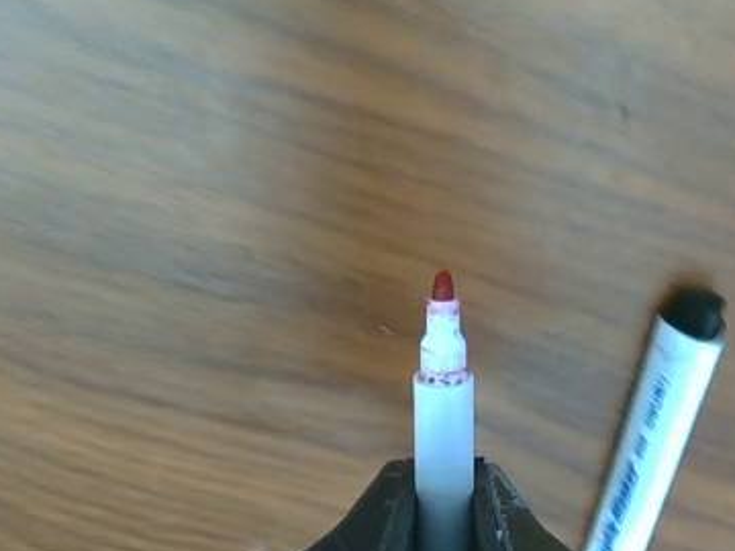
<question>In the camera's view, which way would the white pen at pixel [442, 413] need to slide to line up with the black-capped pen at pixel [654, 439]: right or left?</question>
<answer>Right.</answer>
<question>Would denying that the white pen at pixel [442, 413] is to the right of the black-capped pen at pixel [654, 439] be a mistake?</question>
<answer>No.</answer>
